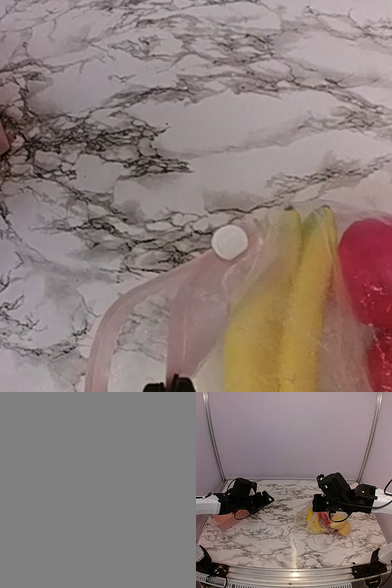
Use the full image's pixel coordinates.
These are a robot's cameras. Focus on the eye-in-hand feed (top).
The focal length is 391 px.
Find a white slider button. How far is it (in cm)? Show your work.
Position in the image: (230, 242)
Edge pixels: (216, 254), (241, 229)
Size in pixels = √((241 − 216)² + (254 − 229)²) = 35 px
True size ≈ 3.0 cm
Distance = focal length × true size / size in pixels = 391 × 3.0 / 35 = 33.5 cm
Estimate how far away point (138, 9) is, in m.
0.489
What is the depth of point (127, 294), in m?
0.331
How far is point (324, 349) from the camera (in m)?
0.232
